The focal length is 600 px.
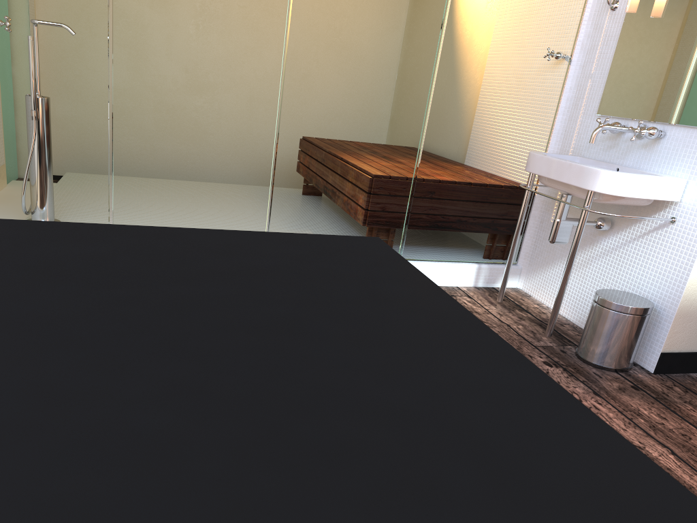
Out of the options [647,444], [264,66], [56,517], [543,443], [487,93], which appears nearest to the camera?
[56,517]

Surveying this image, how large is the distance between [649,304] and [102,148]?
2270 millimetres

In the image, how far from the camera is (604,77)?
8.97ft

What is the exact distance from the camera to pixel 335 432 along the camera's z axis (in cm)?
30

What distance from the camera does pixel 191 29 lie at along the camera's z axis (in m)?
2.43

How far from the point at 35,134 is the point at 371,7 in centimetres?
149

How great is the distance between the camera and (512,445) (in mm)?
310

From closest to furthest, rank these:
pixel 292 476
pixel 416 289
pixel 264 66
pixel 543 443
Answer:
pixel 292 476
pixel 543 443
pixel 416 289
pixel 264 66

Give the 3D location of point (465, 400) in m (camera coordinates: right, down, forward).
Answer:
(0.07, 0.07, 0.35)

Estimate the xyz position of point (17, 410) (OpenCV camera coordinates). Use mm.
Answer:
(-156, 59, 285)

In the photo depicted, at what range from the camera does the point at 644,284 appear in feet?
8.06

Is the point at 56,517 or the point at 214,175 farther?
the point at 214,175

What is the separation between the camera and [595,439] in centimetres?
33

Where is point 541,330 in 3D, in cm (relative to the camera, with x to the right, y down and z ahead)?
(87, 20, 271)

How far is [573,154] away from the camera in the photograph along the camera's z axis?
2.91m

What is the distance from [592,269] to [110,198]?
8.93 feet

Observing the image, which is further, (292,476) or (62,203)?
(62,203)

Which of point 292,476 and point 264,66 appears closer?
point 292,476

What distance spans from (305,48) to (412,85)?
52cm

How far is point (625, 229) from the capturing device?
256 centimetres

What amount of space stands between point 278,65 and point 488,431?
2.49 meters

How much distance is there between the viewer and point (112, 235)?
578mm

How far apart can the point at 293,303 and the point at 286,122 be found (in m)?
2.32
